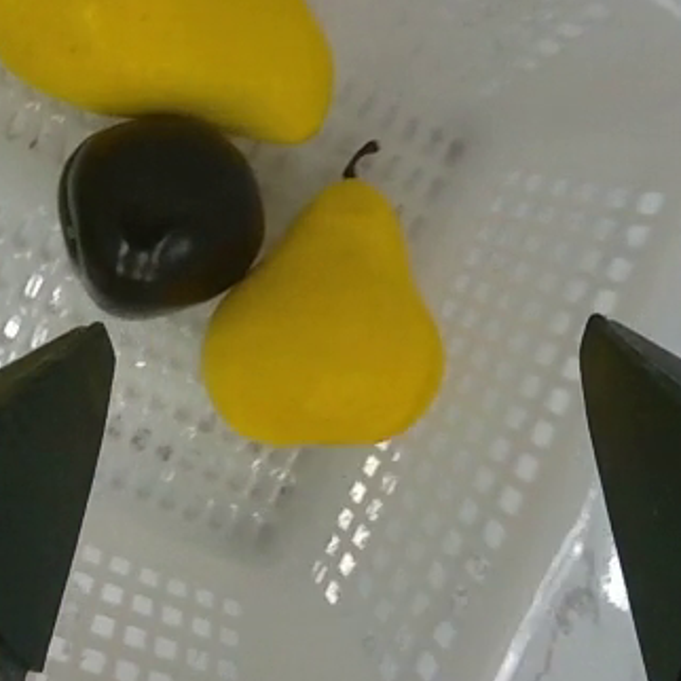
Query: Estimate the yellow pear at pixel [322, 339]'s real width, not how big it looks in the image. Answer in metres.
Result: about 0.068 metres
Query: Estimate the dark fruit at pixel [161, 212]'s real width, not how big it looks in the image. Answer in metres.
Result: about 0.058 metres
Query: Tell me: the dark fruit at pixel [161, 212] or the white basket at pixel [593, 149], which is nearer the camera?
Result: the dark fruit
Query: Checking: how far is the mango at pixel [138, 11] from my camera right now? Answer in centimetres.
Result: about 23.4 centimetres
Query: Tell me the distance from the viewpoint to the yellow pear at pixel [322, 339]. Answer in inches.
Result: about 9.6 inches
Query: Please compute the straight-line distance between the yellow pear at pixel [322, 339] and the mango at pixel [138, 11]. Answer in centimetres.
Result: about 10.8 centimetres
